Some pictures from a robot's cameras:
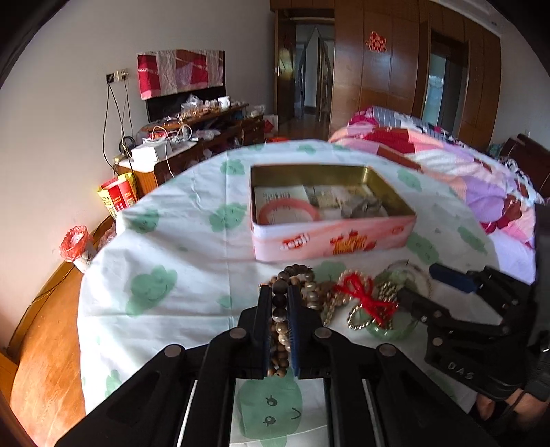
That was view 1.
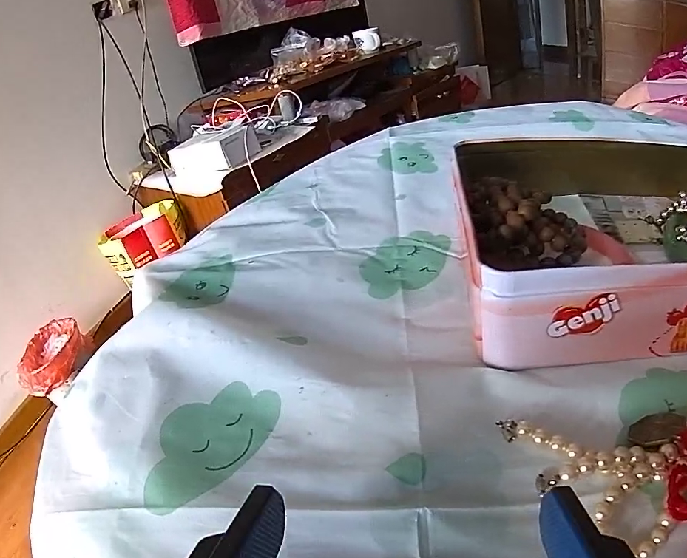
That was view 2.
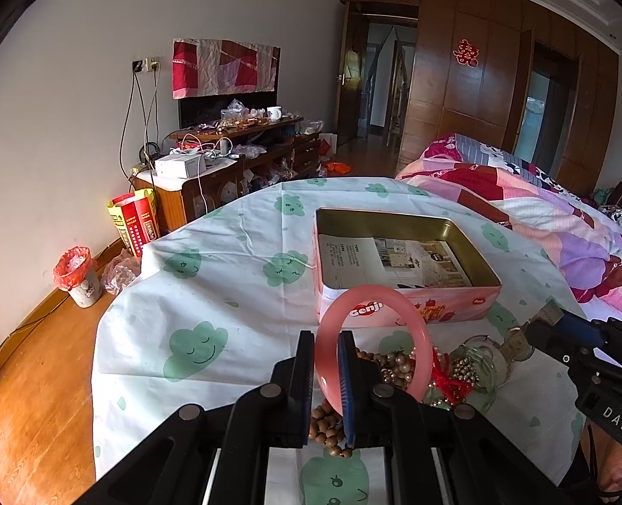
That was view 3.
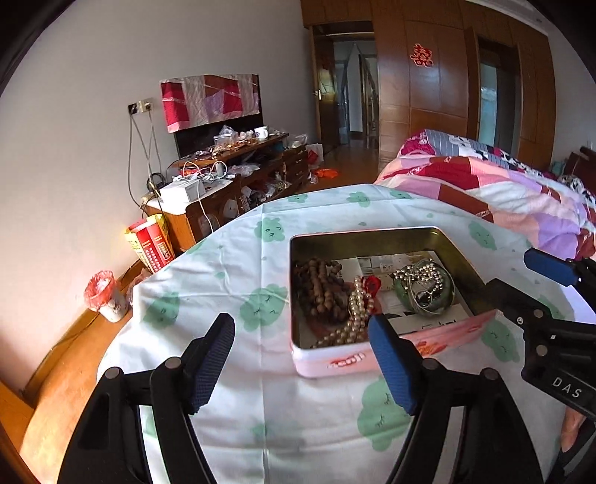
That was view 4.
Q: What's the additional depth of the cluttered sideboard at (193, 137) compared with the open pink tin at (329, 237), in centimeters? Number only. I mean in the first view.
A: 100.7
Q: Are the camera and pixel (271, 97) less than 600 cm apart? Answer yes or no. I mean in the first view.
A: Yes.
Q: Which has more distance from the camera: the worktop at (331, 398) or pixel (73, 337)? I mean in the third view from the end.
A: pixel (73, 337)
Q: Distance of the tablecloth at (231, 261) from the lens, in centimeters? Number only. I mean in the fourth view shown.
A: 29.7
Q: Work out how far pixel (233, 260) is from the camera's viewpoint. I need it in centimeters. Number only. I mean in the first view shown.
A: 21.7
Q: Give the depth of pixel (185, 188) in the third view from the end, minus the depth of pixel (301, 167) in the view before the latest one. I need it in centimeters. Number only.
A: -78.0
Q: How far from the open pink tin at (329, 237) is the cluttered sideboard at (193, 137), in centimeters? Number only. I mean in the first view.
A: 135.0
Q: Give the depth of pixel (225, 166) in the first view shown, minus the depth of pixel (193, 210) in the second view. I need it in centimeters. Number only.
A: -88.2
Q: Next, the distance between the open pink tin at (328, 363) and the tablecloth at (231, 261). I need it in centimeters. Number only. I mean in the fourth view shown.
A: 19.4
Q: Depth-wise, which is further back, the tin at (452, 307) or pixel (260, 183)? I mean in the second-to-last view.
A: pixel (260, 183)
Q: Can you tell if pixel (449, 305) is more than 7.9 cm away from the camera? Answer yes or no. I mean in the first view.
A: Yes.
